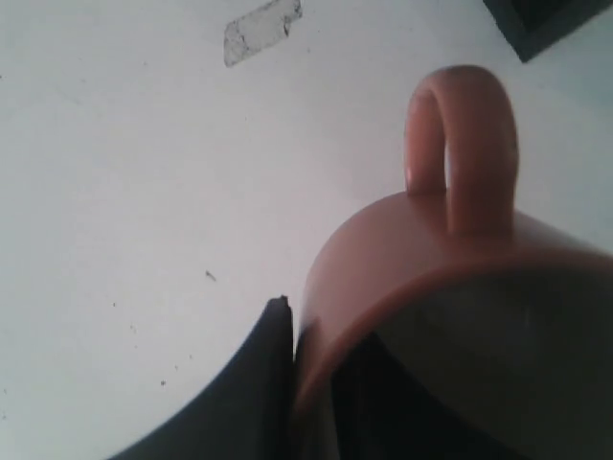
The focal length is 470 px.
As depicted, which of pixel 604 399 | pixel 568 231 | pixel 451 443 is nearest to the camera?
pixel 451 443

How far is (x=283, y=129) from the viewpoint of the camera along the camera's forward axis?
25.6cm

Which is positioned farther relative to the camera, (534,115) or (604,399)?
(534,115)

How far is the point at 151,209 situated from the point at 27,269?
77 mm

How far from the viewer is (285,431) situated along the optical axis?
0.278ft

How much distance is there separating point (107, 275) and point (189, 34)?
13.9 cm

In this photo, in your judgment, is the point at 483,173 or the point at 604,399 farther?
the point at 604,399

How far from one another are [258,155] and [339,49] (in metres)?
0.072

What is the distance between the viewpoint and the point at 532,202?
0.818 ft

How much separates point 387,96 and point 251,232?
0.340 ft

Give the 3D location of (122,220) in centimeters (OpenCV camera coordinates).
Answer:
(-10.0, 0.7, 26.0)

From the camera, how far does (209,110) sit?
0.845ft

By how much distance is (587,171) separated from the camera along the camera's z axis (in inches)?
9.75

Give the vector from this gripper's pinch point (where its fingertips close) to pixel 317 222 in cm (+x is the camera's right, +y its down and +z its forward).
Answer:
(0.5, -2.4, 13.5)

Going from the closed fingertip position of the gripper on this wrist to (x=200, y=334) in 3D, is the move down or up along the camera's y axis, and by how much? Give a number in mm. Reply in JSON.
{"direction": "down", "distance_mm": 37}

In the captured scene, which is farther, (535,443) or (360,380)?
(535,443)

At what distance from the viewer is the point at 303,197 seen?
25.5 cm

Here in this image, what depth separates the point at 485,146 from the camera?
8.3cm

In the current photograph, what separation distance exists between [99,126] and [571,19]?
25.4 centimetres

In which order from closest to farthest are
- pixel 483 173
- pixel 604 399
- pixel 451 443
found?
pixel 451 443 → pixel 483 173 → pixel 604 399

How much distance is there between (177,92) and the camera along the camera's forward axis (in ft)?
0.848

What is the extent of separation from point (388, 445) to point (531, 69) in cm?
24.0

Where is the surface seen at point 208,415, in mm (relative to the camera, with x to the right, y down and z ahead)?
(-14, 30, 70)

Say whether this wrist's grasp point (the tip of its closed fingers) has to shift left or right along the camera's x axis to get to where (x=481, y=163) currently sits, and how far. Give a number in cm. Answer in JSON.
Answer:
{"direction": "right", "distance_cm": 2.9}

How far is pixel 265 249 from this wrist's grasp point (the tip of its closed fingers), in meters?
0.139

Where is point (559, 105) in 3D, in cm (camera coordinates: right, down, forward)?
(13.3, -5.4, 24.9)

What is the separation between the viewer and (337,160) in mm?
254
